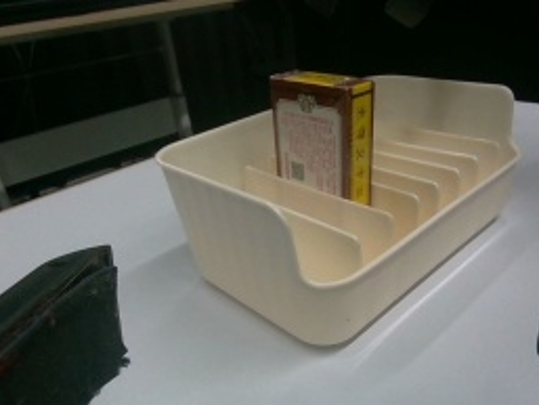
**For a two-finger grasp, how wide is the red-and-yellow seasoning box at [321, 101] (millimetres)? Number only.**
63

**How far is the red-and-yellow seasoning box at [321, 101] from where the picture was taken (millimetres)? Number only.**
260

